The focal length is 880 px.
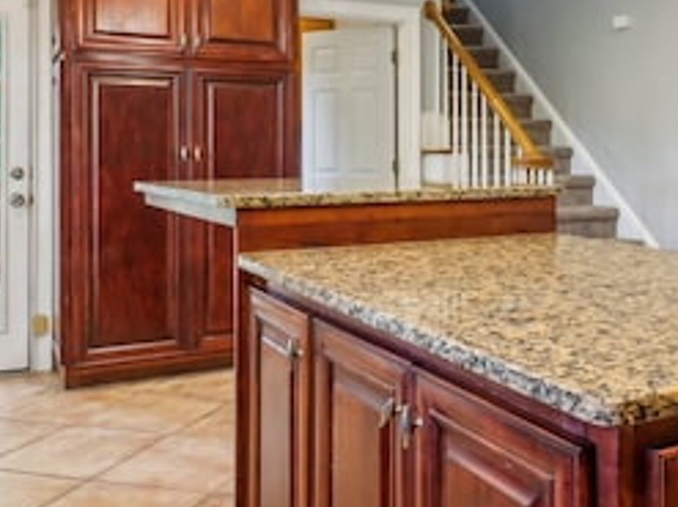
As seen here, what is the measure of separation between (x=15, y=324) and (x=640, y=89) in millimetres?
3715

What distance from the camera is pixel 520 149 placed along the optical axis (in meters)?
5.06

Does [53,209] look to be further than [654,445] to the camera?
Yes

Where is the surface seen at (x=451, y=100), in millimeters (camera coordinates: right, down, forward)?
(729, -985, 5482)

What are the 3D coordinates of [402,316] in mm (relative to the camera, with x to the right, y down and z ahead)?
(98, 90, 1300)

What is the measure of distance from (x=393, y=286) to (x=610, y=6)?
14.4 feet

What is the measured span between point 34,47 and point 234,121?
1.05 metres

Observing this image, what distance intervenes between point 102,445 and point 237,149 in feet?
5.26

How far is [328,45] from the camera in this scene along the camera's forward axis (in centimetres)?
565

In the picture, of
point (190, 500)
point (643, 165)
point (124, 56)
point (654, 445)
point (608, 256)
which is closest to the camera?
point (654, 445)

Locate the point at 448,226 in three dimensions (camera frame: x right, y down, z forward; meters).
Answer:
(0.29, -0.07, 2.26)

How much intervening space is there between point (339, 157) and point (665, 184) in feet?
6.76

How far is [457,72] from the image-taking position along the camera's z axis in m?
5.45

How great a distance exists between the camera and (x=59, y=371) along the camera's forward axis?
4.69 meters

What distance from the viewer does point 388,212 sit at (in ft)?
7.20

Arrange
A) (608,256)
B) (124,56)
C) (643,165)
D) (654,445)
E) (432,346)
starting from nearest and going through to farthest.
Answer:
1. (654,445)
2. (432,346)
3. (608,256)
4. (124,56)
5. (643,165)

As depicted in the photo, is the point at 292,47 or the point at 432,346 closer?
the point at 432,346

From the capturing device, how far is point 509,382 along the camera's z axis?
40.1 inches

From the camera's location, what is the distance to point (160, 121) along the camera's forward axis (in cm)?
437

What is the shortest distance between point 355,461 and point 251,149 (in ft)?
10.4

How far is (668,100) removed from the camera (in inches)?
192

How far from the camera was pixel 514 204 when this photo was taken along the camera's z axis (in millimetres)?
2337
